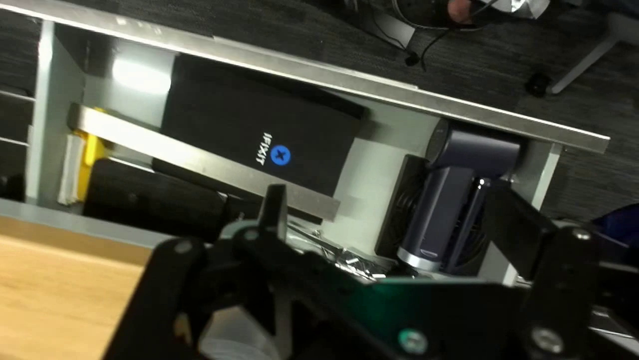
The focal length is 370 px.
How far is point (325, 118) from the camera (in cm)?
40.3
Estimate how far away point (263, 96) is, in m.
0.401
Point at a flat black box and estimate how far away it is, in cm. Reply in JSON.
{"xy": [224, 100], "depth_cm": 40.4}
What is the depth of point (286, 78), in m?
0.361
